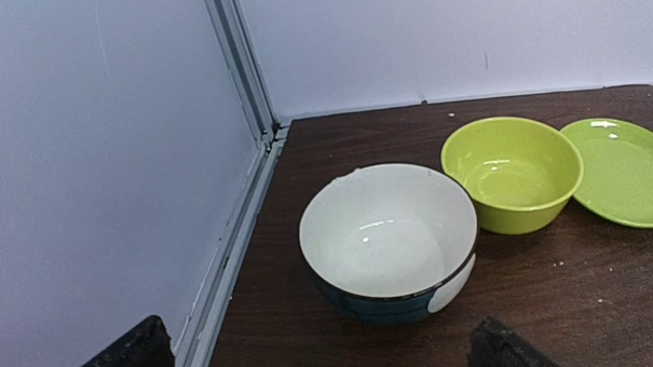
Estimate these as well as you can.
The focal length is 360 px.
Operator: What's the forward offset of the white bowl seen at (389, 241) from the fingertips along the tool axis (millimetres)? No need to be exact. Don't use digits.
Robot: one hundred forty millimetres
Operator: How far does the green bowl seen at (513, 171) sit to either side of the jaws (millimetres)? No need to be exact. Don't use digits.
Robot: right: one hundred seventy millimetres
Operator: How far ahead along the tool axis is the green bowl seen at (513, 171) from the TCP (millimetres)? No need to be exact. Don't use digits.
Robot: one hundred ninety-five millimetres
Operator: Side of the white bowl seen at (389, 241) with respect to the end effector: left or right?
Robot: right
